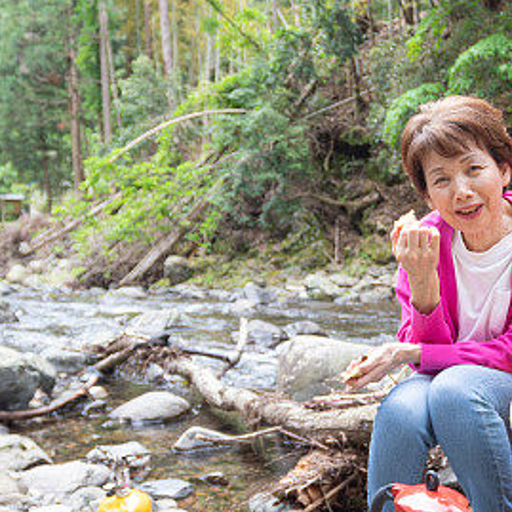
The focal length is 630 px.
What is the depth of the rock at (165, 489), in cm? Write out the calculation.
Endpoints: (138, 488), (192, 489)
True span ≈ 29.5 cm
Span in pixels = √((192 - 138)² + (489 - 488)²) = 54 px
Distance = focal length × true span / span in pixels = 630 × 29.5 / 54 = 344.2 cm
